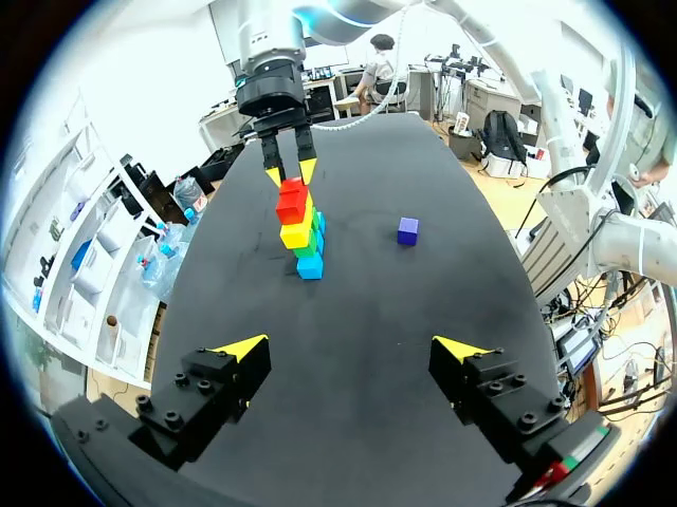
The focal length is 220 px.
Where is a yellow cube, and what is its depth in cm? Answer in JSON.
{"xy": [294, 235], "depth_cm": 28.2}
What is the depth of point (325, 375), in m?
0.254
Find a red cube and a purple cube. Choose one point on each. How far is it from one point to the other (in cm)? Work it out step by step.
Red cube: pixel (290, 208), depth ≈ 26.6 cm
Purple cube: pixel (407, 232), depth ≈ 33.1 cm
Gap in the image plane ≈ 16.4 cm
Depth gap = 33.1 − 26.6 = 6.5 cm
Total distance = √(gap in the image plane² + depth gap²) = √(16.4² + 6.5²) = 17.6 cm
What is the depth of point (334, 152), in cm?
57.0
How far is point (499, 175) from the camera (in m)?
1.528
